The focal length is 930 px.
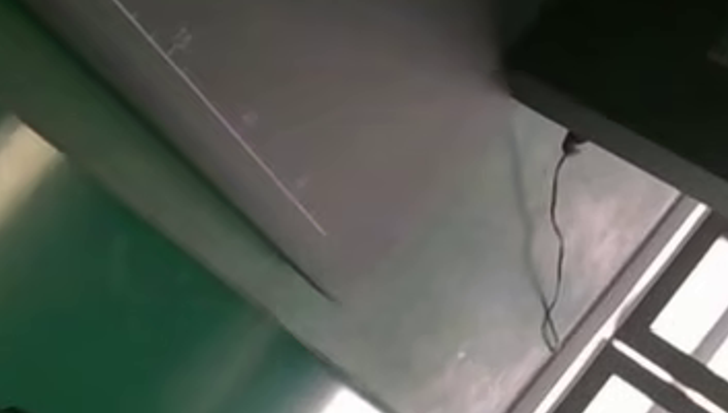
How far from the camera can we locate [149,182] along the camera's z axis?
37.2cm

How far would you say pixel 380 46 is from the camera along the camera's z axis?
380mm

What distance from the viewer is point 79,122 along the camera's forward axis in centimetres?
33.4

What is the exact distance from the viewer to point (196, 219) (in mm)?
401

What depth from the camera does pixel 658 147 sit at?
393mm

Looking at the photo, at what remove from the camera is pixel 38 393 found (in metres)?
0.41

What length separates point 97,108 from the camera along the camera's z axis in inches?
13.09
